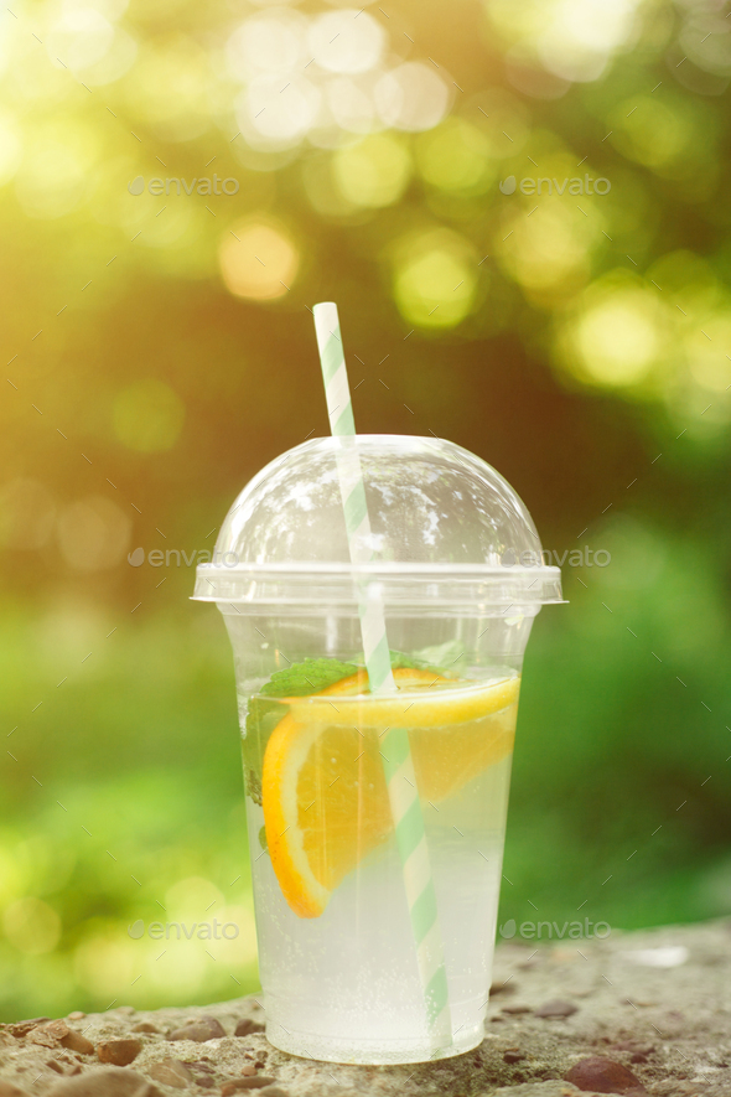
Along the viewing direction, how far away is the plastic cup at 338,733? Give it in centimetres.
37.1 cm.
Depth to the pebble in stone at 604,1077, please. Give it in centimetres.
37.8 cm.
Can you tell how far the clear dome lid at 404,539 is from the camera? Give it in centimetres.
38.3 cm.
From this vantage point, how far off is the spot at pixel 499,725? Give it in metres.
0.387 m.
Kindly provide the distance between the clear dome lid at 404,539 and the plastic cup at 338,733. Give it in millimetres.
54 mm.
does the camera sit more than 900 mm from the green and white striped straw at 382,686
No.
